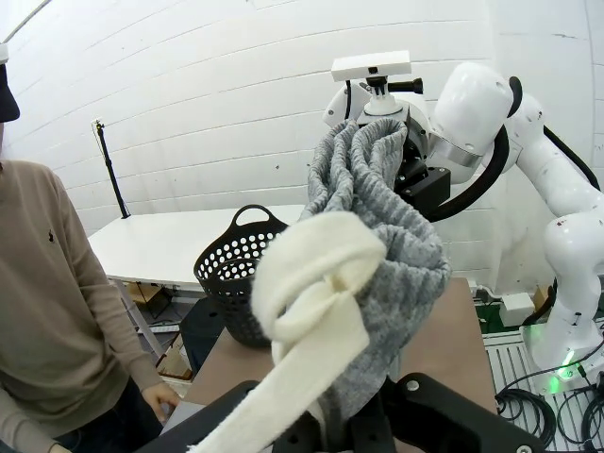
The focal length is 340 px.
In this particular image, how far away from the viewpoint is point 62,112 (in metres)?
1.929

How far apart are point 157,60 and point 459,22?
156.4 centimetres

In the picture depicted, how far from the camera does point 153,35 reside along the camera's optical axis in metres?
1.554

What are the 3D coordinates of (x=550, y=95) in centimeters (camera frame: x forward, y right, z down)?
(123.3, 120.5, -65.2)

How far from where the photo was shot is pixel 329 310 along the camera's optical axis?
6.7 centimetres

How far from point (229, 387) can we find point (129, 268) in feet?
2.678

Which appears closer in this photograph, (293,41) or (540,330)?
(540,330)

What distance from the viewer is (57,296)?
1.705 ft

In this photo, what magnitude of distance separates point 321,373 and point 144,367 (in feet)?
2.341

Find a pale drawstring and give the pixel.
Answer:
[317,282]

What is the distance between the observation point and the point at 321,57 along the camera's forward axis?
143.8 centimetres

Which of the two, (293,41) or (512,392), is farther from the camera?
(293,41)

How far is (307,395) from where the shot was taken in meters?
0.063

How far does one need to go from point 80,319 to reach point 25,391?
20.0 cm

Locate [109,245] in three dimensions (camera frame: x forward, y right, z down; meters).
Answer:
(1.469, -0.922, 0.071)

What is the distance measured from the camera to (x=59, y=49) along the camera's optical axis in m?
1.696

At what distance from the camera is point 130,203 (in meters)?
2.126

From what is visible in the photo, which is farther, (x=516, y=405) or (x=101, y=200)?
(x=101, y=200)
